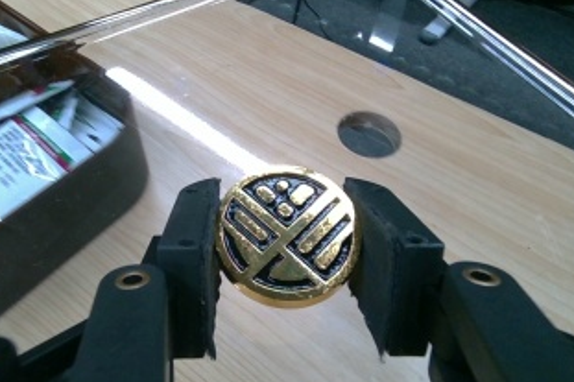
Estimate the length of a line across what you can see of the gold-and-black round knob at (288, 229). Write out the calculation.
Real span: about 3.1 cm
Endpoints: (288, 167), (288, 299)
Span in pixels = 299 - 167 = 132 px
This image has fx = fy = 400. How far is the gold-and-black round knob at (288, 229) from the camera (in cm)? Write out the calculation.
Distance = focal length * real span / span in pixels = 400 * 3.1 / 132 = 9.4 cm
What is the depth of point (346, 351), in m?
0.217
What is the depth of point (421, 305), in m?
0.074
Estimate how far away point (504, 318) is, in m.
0.057
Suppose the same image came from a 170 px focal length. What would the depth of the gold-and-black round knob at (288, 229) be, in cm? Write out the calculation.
Distance = focal length * real span / span in pixels = 170 * 3.1 / 132 = 4.0 cm
